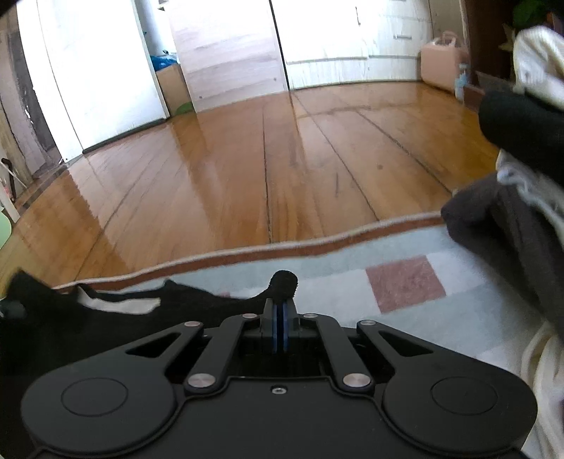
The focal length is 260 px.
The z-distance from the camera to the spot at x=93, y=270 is 34.2 cm.
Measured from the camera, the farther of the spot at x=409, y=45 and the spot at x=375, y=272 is the spot at x=409, y=45.
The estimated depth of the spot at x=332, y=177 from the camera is 39.2 cm.
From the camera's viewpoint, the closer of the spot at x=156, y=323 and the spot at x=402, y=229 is the spot at x=156, y=323.
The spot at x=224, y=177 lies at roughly 46.3 cm from the camera.
